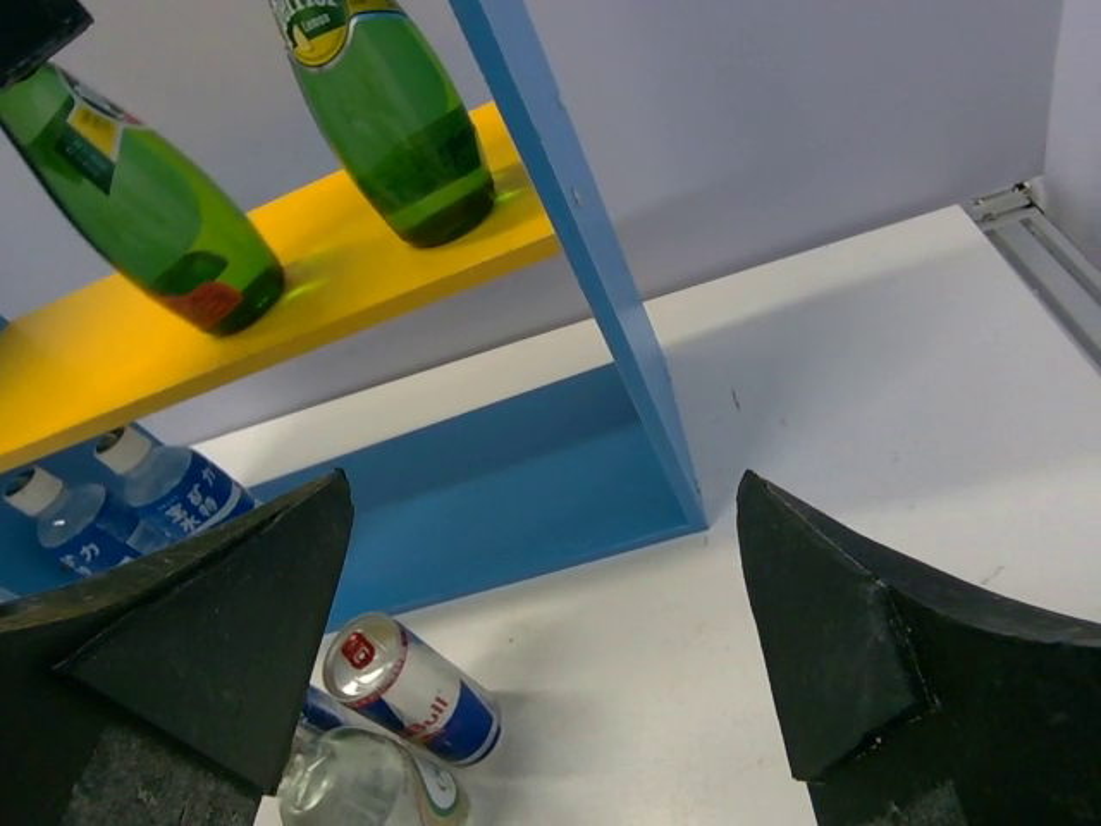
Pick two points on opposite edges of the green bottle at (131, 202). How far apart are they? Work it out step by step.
Real size ≈ 6.1 cm
Endpoints: (91, 243), (180, 154)
Apparent size = √((180 − 91)² + (243 − 154)²) = 126 px
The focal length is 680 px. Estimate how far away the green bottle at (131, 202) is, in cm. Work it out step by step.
Depth = focal length × real size / apparent size = 680 × 6.1 / 126 = 32.9 cm
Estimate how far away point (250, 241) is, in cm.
36.7
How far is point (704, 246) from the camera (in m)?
0.67
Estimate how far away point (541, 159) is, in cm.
29.4
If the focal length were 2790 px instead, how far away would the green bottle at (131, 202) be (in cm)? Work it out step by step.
Depth = focal length × real size / apparent size = 2790 × 6.1 / 126 = 135.1 cm
